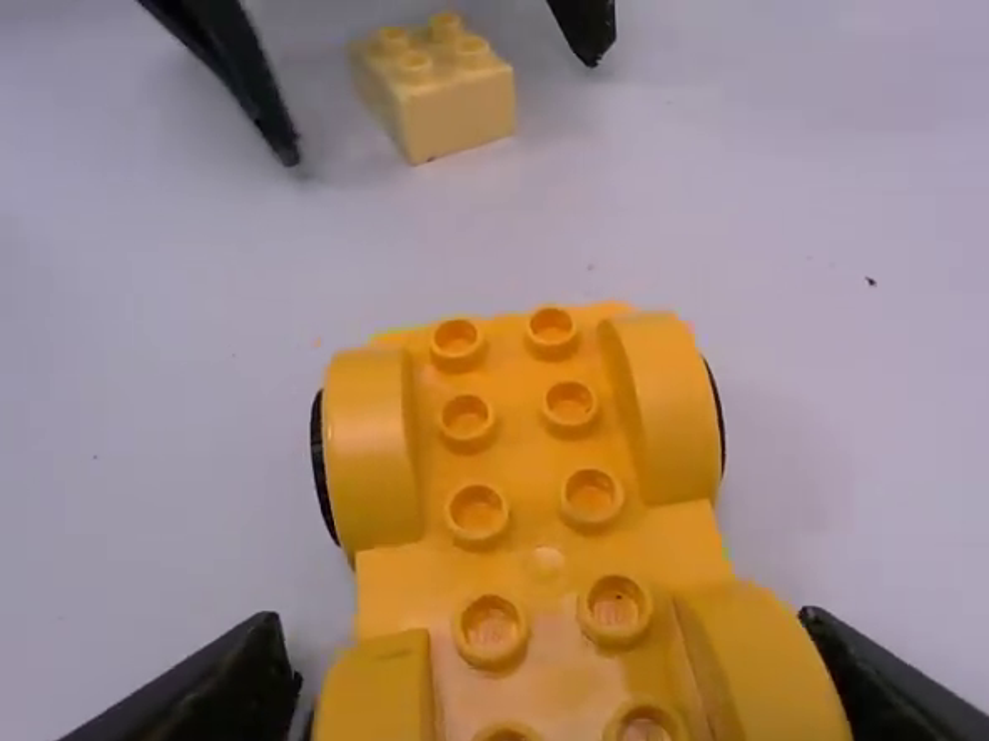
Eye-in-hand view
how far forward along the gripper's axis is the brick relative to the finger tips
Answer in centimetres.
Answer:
11.5 cm
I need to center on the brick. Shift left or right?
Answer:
left
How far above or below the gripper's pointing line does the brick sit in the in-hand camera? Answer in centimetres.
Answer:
7.2 cm up
